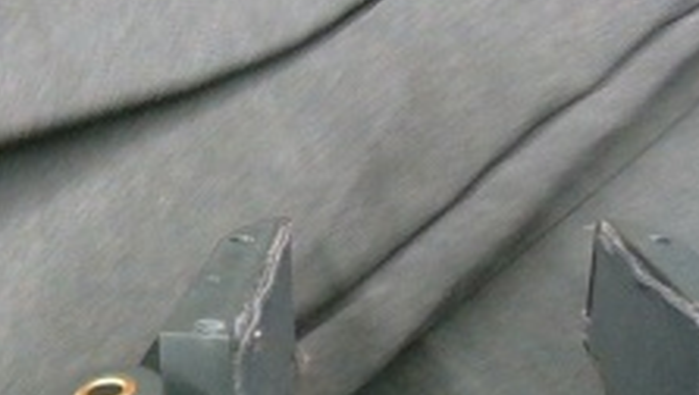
The depth of the spot at (x=506, y=302) is 14.9cm.
The picture puts the fabric at (x=192, y=114) at a depth of 16.8cm.
A string stretched from the spot at (x=474, y=302) to the fabric at (x=192, y=114) would measure 8.1cm.
As the crow flies, the spot at (x=509, y=249) to the spot at (x=86, y=315) is 9.1cm.
The estimated depth of the spot at (x=509, y=249) from the camera is 15.6cm.
